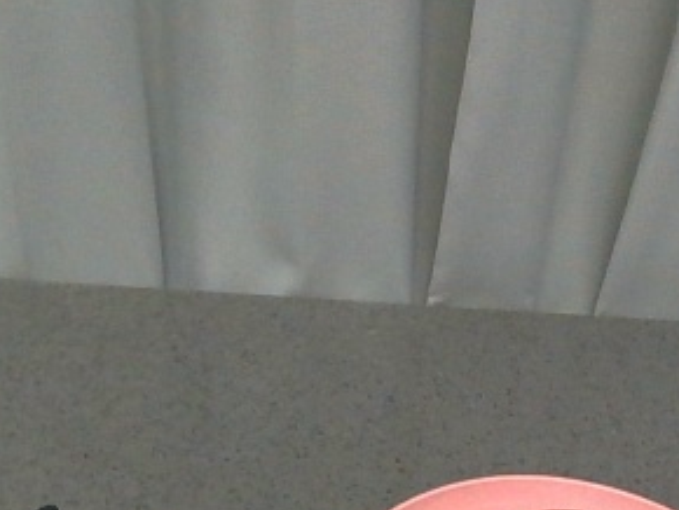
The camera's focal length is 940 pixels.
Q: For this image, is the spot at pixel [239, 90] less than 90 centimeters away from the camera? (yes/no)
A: yes
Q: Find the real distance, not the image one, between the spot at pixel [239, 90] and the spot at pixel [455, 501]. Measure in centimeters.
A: approximately 32.0 centimeters
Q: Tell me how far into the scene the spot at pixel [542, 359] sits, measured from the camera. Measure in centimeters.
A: approximately 65.1 centimeters
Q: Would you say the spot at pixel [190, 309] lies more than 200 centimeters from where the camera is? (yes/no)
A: no
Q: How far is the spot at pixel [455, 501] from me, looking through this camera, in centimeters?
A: approximately 47.3 centimeters
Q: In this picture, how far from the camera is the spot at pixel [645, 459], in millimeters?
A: approximately 554 millimeters
